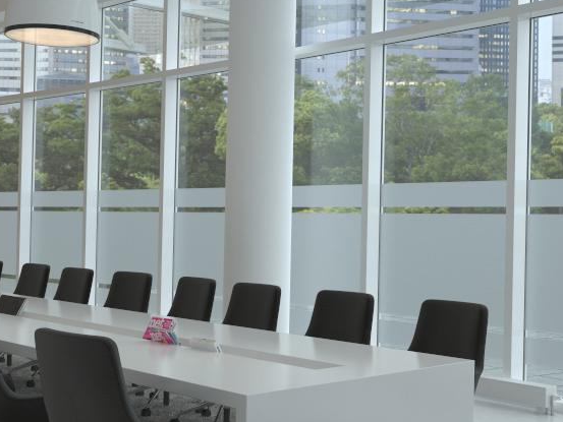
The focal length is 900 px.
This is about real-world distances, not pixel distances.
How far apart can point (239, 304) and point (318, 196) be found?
294cm

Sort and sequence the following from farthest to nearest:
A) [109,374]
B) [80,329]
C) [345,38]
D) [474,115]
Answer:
[345,38] > [474,115] > [80,329] > [109,374]

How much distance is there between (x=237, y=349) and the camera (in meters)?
4.70

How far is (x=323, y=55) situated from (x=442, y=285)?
2.71 meters

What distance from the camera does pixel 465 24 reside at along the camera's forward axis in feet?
25.2

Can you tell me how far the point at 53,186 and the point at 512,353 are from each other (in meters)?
7.52

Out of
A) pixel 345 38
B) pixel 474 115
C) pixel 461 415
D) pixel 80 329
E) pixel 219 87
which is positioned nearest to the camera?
pixel 461 415

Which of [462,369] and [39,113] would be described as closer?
[462,369]

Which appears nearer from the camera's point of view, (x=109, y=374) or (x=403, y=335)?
(x=109, y=374)

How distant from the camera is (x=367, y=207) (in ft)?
27.7

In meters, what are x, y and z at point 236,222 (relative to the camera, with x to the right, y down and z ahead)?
(-0.43, 0.11, 8.63)

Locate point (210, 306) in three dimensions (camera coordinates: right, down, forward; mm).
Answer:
(-527, 708, 6672)

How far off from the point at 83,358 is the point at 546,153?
5.00 meters

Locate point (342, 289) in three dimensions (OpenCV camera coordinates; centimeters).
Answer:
(60, 77, 884)

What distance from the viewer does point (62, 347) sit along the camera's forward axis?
3.29m

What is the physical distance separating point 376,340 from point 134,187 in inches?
167

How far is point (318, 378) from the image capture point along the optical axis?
3.79 m

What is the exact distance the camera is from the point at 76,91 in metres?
12.0

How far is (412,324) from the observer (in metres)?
8.19

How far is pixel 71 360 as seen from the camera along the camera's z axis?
327 cm

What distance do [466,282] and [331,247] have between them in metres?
1.65

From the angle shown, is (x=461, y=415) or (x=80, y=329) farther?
(x=80, y=329)

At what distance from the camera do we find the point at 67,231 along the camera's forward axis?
1235cm
